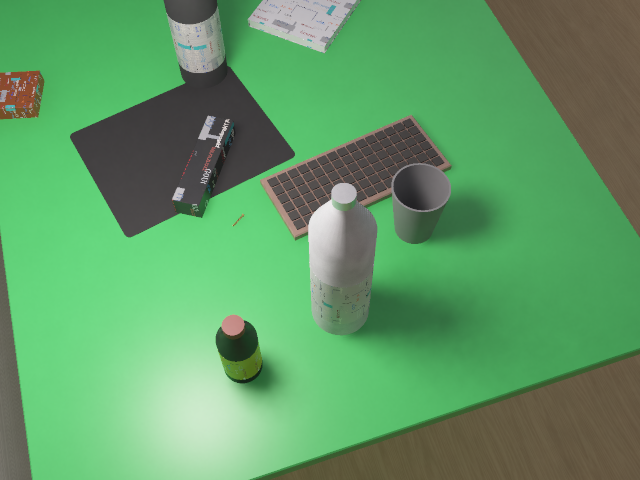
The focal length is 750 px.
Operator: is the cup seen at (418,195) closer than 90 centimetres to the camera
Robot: No.
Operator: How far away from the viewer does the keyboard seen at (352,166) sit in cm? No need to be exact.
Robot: 127 centimetres.
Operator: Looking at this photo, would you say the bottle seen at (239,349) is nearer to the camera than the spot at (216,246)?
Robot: Yes.
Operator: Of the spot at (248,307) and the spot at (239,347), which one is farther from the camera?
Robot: The spot at (248,307).
